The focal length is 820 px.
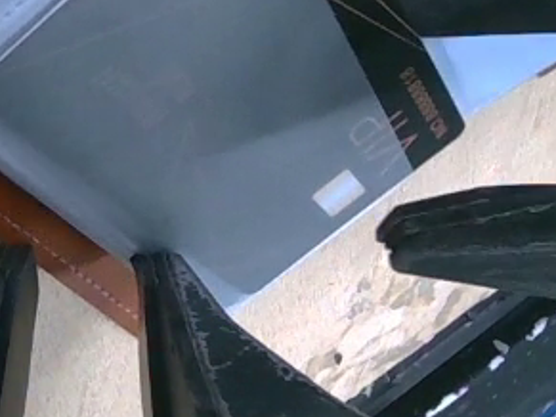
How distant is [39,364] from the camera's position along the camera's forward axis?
166 mm

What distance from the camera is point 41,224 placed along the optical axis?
14.0cm

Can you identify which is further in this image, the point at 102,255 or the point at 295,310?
the point at 295,310

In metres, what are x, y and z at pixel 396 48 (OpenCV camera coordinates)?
(0.019, -0.027, 0.142)

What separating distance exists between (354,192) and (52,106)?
0.067m

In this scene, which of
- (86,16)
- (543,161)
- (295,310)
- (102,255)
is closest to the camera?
(86,16)

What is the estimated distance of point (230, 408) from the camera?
0.079 metres

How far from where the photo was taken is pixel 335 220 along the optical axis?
164 millimetres

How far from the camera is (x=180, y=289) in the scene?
11.6 cm

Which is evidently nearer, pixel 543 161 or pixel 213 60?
pixel 213 60

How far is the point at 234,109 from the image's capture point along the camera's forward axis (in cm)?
13.3

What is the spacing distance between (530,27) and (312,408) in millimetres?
84

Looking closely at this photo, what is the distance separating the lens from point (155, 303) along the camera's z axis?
111mm

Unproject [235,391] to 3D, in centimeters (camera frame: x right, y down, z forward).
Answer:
(-0.5, 1.8, 8.4)

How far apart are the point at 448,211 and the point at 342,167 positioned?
1.63 inches

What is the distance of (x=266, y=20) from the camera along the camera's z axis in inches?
4.90

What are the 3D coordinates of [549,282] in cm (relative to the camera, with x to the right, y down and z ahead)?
(3.7, 1.0, 12.4)

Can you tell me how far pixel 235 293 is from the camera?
6.45 inches

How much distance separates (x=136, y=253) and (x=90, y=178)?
0.068 feet

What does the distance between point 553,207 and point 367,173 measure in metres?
0.055

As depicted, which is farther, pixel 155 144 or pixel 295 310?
pixel 295 310

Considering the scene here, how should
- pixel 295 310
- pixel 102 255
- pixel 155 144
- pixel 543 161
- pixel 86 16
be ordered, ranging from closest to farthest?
pixel 86 16 < pixel 155 144 < pixel 102 255 < pixel 295 310 < pixel 543 161

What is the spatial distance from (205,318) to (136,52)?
3.9 cm
